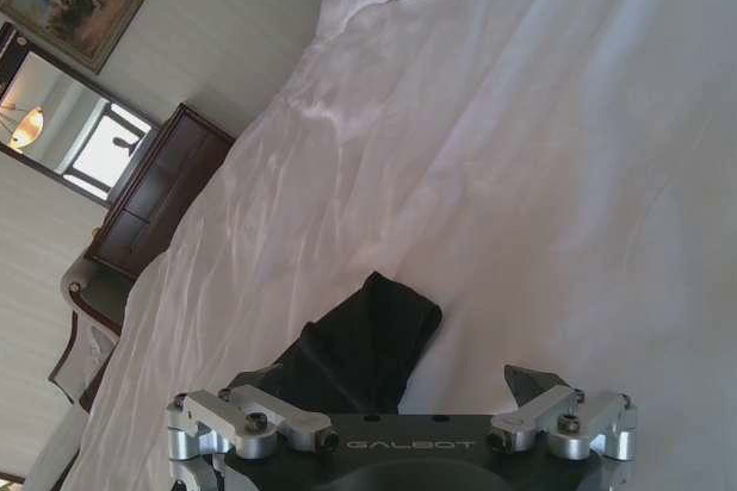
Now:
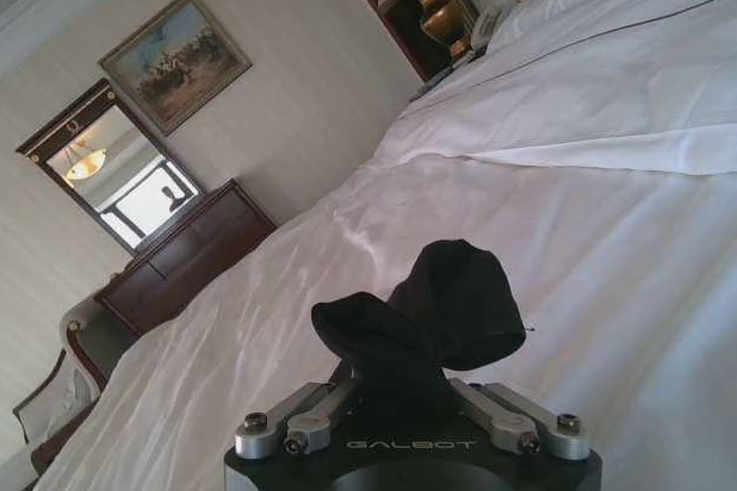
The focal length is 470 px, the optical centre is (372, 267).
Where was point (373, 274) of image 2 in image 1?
[335, 132]
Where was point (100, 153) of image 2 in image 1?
[36, 112]
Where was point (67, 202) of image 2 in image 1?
[22, 170]
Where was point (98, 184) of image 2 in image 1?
[46, 146]
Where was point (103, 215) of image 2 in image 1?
[64, 176]
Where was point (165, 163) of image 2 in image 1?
[108, 109]
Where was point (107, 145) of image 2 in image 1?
[41, 102]
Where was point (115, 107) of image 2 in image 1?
[31, 54]
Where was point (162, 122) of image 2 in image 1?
[88, 59]
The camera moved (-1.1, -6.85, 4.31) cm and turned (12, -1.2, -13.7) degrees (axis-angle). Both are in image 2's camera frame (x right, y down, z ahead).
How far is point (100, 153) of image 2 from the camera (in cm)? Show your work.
Match in image 1: (36, 112)
Lens distortion: small
With the camera's turn undone = (36, 112) rotated by (-12, 1.2, 13.7) degrees = (101, 149)
Disparity in y = 149 - 153 = -4 px, too small to triangulate
Depth by eye ~ 318.3 cm
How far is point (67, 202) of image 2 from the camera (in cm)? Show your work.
Match in image 1: (22, 170)
Lens distortion: small
With the camera's turn undone = (22, 170) rotated by (-12, 1.2, 13.7) degrees = (69, 195)
Disparity in y = 195 - 202 = -7 px, too small to triangulate
Depth by eye ~ 321.8 cm
